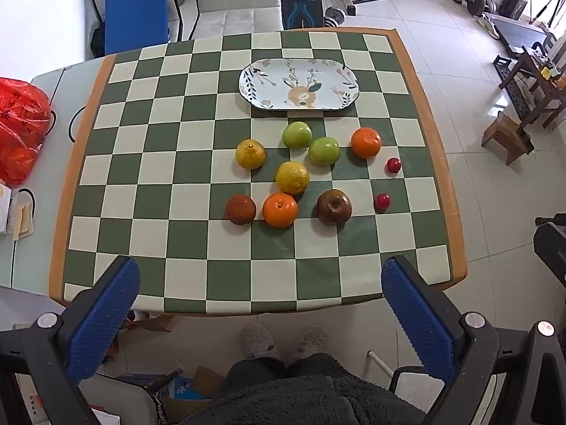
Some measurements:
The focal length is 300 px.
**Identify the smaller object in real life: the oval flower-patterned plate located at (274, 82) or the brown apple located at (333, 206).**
The brown apple.

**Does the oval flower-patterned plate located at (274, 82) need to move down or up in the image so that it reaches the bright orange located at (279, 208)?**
Down.

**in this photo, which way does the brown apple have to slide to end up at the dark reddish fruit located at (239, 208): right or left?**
Left.

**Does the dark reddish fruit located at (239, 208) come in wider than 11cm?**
No.

